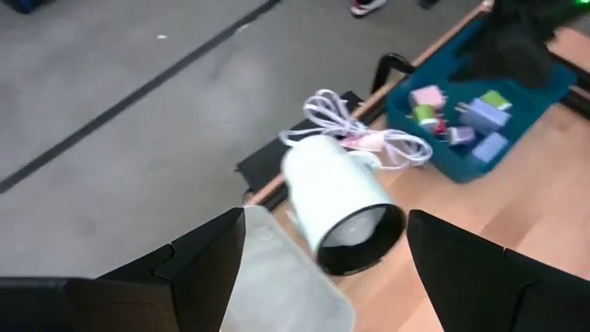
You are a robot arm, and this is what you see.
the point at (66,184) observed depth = 4.8 feet
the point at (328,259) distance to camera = 1.1 feet
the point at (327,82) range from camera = 5.4 feet
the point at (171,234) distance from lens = 4.4 feet
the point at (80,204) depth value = 4.6 feet
